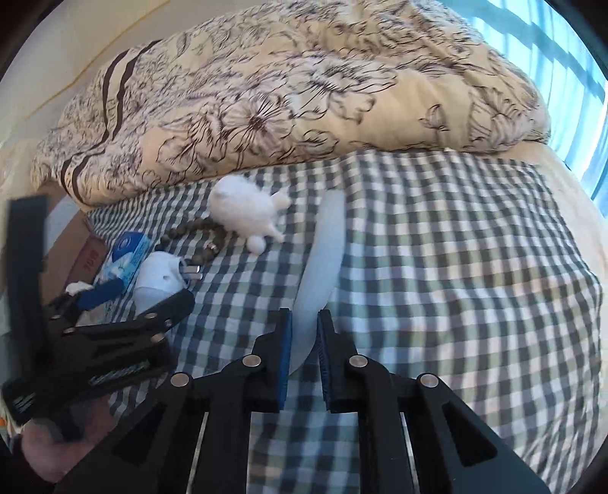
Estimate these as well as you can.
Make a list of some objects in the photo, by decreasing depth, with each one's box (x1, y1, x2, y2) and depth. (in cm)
blue tissue pack: [98, 232, 151, 293], 21.3 cm
dark bead bracelet: [155, 217, 226, 266], 20.9 cm
white plush toy: [208, 175, 291, 255], 18.6 cm

